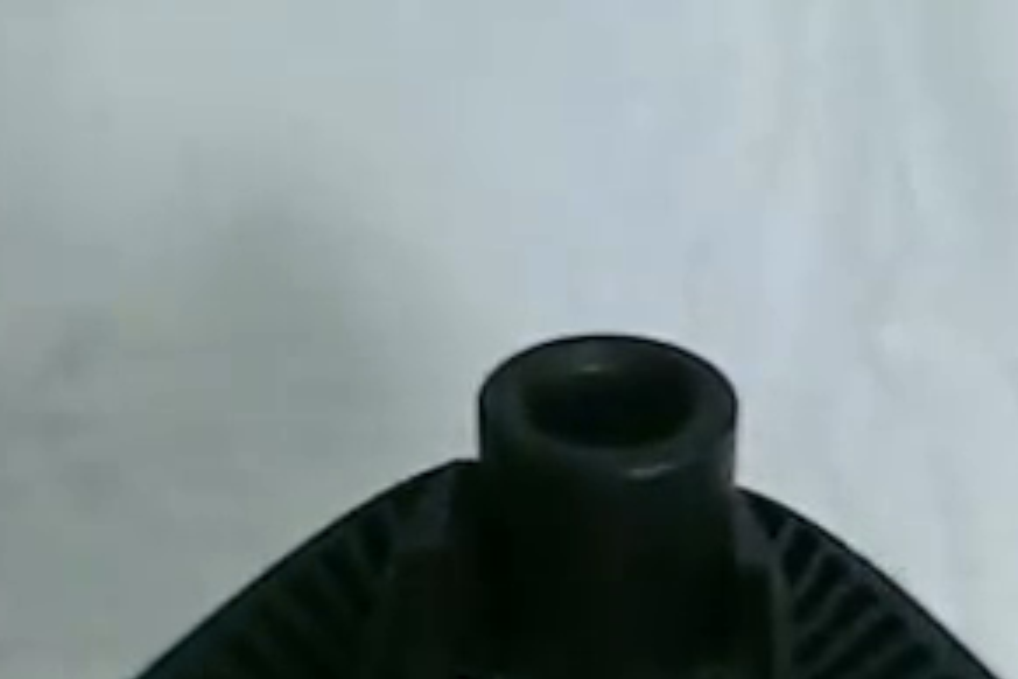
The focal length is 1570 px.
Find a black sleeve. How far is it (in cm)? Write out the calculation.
Location: (606, 477)
Edges: (490, 595), (776, 580)
Size in the image = sqrt((776 - 490)**2 + (595 - 580)**2) = 286 px
Physical size ~ 2.4 cm
Depth = focal length * physical size / size in the image = 1570 * 2.4 / 286 = 13.2 cm
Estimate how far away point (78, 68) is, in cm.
18.1
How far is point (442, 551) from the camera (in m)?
0.121
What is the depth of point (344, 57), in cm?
18.1
